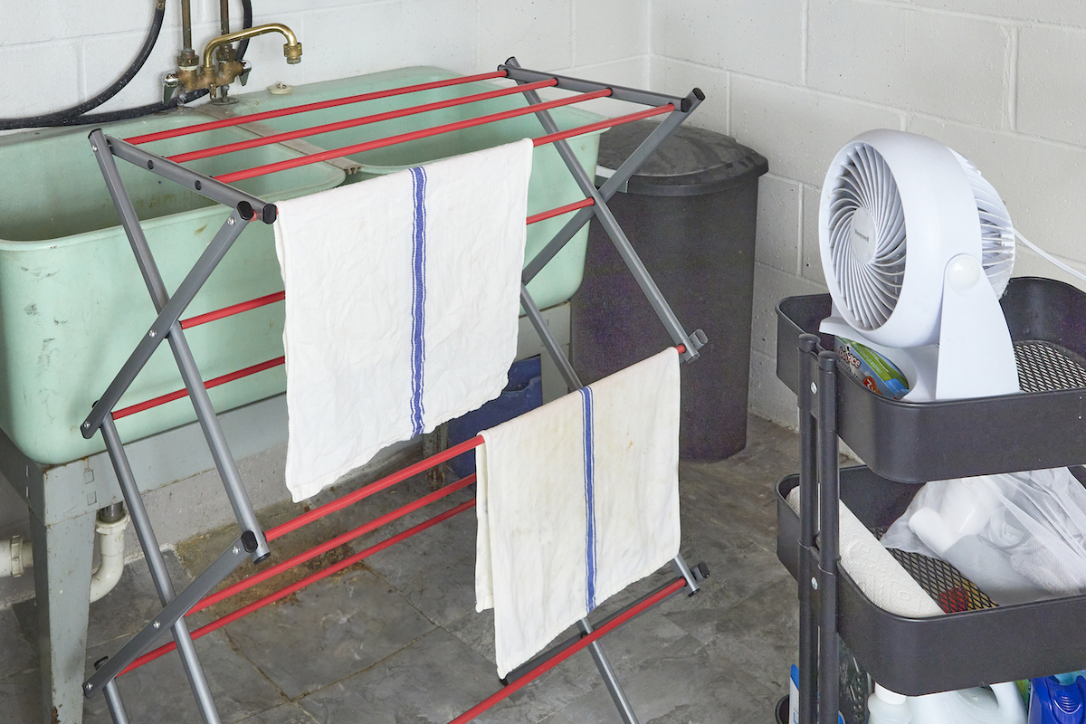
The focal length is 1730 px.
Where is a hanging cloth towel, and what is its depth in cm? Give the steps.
Position in the image: (398, 306)
Edge pixels: (294, 499), (509, 143)
Size in pixels = sqrt((509 - 294)**2 + (499 - 143)**2) = 416 px
Real size ~ 57.2 cm
Depth = focal length * real size / size in pixels = 1730 * 57.2 / 416 = 237.9 cm
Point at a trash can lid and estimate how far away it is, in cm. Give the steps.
Position in the image: (681, 159)
Edge pixels: (601, 151), (767, 168)
Size in pixels = sqrt((767 - 601)**2 + (168 - 151)**2) = 167 px
Real size ~ 34.1 cm
Depth = focal length * real size / size in pixels = 1730 * 34.1 / 167 = 353.3 cm
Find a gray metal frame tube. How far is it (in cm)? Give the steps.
Position in the image: (181, 351)
Edge pixels: (97, 129), (260, 559)
Size in pixels = sqrt((260 - 97)**2 + (559 - 129)**2) = 460 px
Real size ~ 61.5 cm
Depth = focal length * real size / size in pixels = 1730 * 61.5 / 460 = 231.3 cm
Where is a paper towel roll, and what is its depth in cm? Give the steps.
Position in the image: (876, 569)
Edge pixels: (795, 488), (925, 618)
Size in pixels = sqrt((925 - 795)**2 + (618 - 488)**2) = 184 px
Real size ~ 24.2 cm
Depth = focal length * real size / size in pixels = 1730 * 24.2 / 184 = 227.5 cm
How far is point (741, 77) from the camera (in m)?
3.723
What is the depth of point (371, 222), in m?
2.302
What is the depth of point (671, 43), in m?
3.856
